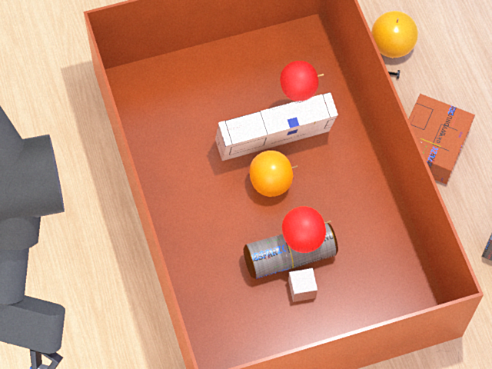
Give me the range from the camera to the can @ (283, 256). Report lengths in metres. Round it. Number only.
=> 1.8
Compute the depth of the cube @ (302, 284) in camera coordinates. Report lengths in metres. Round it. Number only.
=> 1.8
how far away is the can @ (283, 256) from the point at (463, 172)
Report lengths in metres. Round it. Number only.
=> 0.3
